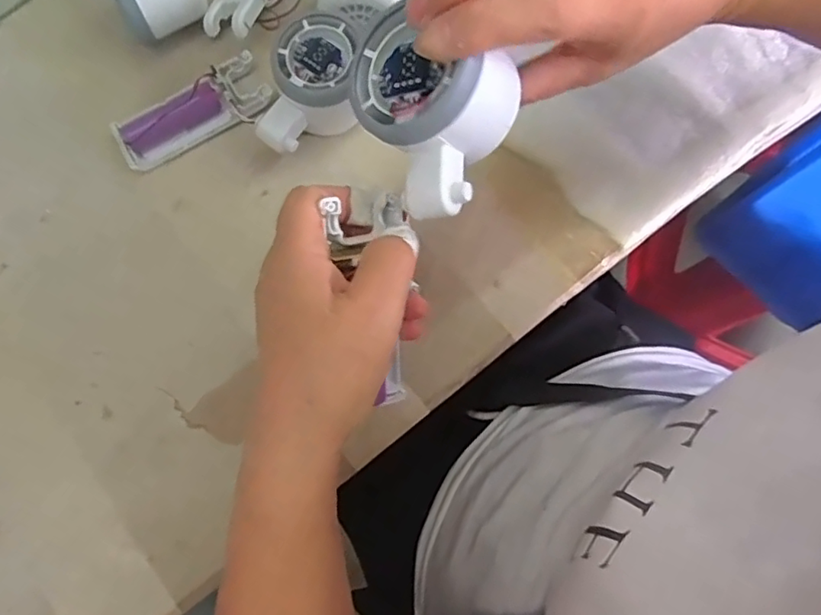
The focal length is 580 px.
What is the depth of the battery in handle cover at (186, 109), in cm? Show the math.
Edge pixels: (125, 159), (270, 87)
Real size ≈ 10.7 cm
Size in the image = sqrt((270 - 125)^2 + (159 - 87)^2) = 162 px
Depth = focal length * real size / size in the image = 580 * 10.7 / 162 = 38.3 cm
